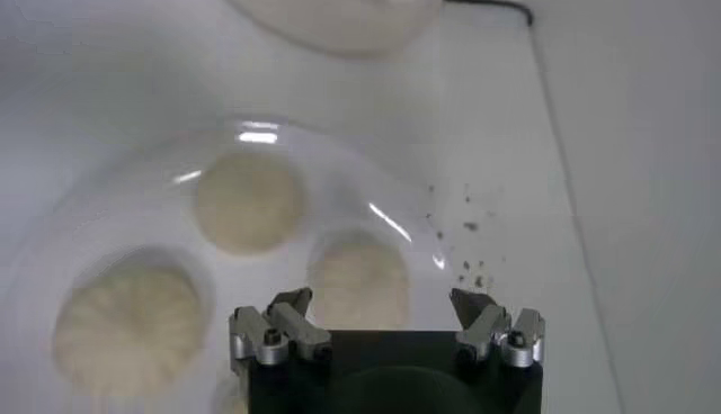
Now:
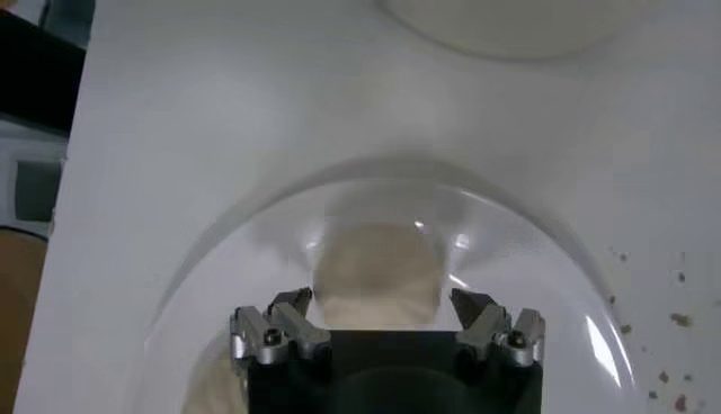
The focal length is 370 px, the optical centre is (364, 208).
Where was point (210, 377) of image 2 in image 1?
[87, 292]
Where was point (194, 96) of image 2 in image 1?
[66, 52]
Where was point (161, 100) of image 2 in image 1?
[27, 52]
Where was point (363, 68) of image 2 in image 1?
[228, 44]
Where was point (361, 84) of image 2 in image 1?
[227, 56]
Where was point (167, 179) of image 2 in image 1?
[35, 121]
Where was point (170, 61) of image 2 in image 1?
[37, 20]
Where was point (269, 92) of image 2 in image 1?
[144, 56]
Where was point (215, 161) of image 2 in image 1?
[90, 107]
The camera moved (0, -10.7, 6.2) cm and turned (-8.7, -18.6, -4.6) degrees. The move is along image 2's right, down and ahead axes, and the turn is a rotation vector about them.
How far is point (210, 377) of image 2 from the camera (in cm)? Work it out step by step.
In image 1: (87, 292)
Lens distortion: small
With the camera's turn undone = (87, 292) rotated by (8.7, 18.6, 4.6) degrees = (242, 211)
Parallax in y = 211 - 377 = -166 px
Pixels from centre = 211 - 208 = 3 px
Depth = (focal length · move down - pixels from centre · move ahead) / parallax = (370 · (-10.7) - 3 · 6.2) / (-166) = (-3959 - 18.6) / (-166) = -3977.6 / (-166) = 24.0 cm
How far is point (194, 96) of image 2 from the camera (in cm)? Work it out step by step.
In image 1: (66, 52)
Lens distortion: small
With the camera's turn undone = (66, 52) rotated by (8.7, 18.6, 4.6) degrees = (227, -2)
Parallax in y = -2 - 96 = -98 px
Pixels from centre = -2 - 208 = -210 px
Depth = (focal length · move down - pixels from centre · move ahead) / parallax = (370 · (-10.7) - (-210) · 6.2) / (-98) = (-3959 - (-1302)) / (-98) = -2657 / (-98) = 27.1 cm
